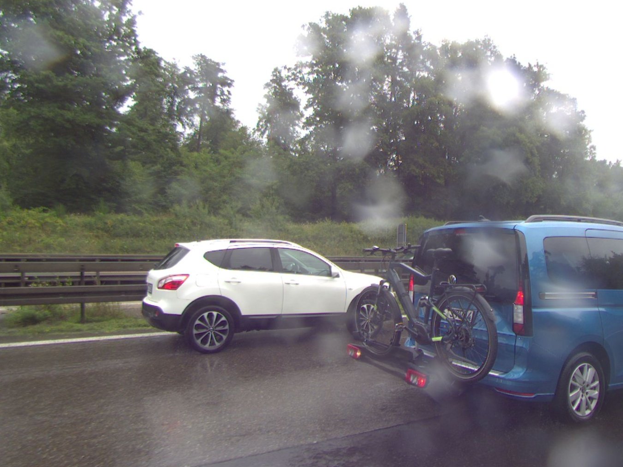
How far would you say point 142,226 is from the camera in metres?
35.0

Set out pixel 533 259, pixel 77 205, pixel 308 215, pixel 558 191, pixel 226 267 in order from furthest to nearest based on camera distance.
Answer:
pixel 558 191 → pixel 308 215 → pixel 77 205 → pixel 226 267 → pixel 533 259

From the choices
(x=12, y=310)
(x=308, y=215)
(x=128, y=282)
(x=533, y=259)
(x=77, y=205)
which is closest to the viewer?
(x=533, y=259)

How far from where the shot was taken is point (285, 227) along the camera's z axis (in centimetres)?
4060

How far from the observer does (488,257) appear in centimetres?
351

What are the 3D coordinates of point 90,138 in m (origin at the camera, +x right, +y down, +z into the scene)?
(-18.22, -7.57, 40.33)

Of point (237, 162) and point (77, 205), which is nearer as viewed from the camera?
point (77, 205)

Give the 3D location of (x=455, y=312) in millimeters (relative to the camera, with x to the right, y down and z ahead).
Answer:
(1049, 549, 3222)

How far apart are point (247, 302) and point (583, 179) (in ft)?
249

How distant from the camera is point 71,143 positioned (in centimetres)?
4395

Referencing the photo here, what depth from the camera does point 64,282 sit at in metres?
9.52

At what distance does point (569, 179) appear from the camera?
226ft

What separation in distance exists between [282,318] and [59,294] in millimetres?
4424

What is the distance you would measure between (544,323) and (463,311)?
0.81 metres

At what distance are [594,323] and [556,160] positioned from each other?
75.4m

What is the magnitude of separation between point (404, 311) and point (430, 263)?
1.47 ft

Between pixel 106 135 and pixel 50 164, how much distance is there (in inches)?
210

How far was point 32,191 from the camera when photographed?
42.6m

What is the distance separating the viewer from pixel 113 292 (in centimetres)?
631

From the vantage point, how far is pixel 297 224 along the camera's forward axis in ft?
136

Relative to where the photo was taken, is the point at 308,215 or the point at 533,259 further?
the point at 308,215

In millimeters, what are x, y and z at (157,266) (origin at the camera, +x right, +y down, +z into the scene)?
(-2094, 436, 6498)

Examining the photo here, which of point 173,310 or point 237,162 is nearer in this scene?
point 173,310
